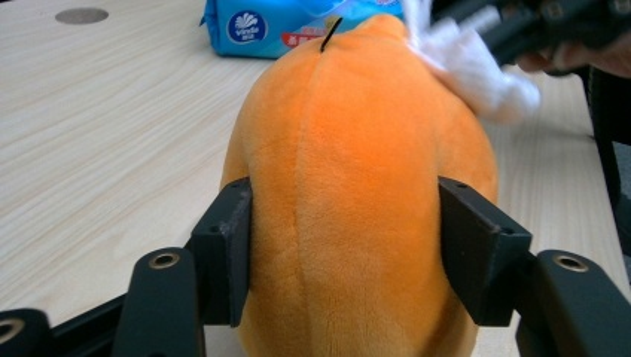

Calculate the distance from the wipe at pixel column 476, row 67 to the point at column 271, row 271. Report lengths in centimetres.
It comes to 10.4 centimeters.
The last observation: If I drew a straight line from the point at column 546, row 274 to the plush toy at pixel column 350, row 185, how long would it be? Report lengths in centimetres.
Approximately 4.3 centimeters.
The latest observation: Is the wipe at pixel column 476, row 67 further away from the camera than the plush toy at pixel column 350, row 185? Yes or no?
Yes.
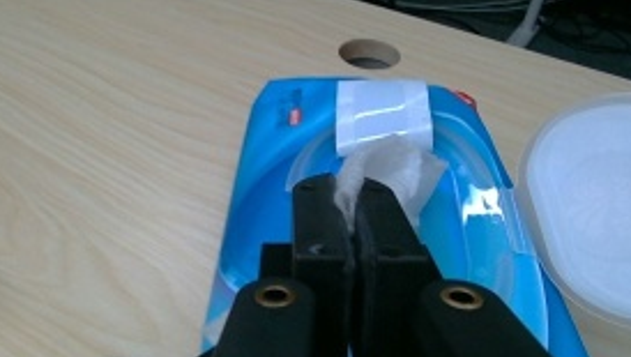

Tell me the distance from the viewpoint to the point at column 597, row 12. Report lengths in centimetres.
The depth is 210.2 centimeters.
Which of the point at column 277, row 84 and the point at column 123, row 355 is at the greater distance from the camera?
It would be the point at column 277, row 84.
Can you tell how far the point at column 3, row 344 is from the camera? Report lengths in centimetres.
About 20.8 centimeters.
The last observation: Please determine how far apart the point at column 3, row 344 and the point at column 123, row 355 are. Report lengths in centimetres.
I'd say 5.3 centimeters.
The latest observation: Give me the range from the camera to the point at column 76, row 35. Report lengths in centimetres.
Close to 40.4 centimeters.
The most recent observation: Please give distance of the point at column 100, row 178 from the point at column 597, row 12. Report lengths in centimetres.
About 232.2 centimeters.
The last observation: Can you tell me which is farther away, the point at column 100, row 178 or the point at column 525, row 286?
The point at column 100, row 178.
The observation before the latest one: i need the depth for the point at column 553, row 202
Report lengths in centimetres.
It's 22.1 centimeters away.
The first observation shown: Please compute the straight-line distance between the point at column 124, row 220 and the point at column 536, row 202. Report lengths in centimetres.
approx 25.9 centimeters
